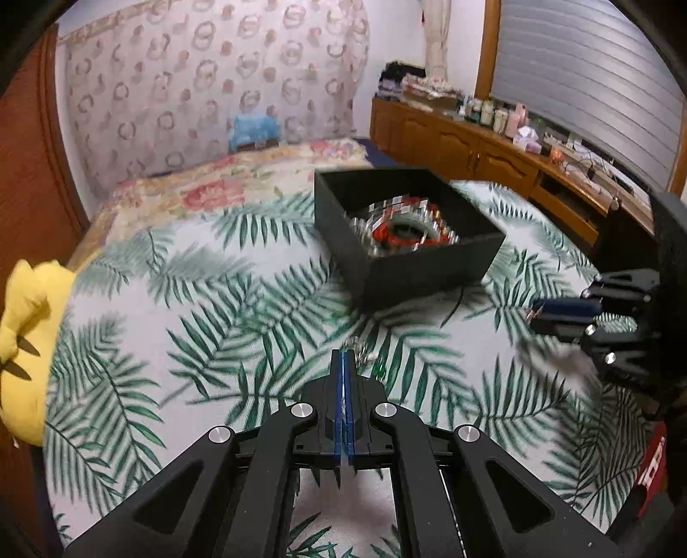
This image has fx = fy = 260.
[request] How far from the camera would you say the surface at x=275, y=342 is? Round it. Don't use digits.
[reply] Seventeen centimetres.
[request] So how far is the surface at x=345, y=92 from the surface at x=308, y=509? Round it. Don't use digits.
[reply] Two hundred twenty-seven centimetres.
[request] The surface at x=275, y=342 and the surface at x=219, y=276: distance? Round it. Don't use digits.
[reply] Nine centimetres.
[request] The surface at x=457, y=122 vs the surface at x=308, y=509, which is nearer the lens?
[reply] The surface at x=308, y=509.
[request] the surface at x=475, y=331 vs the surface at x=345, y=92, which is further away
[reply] The surface at x=345, y=92.
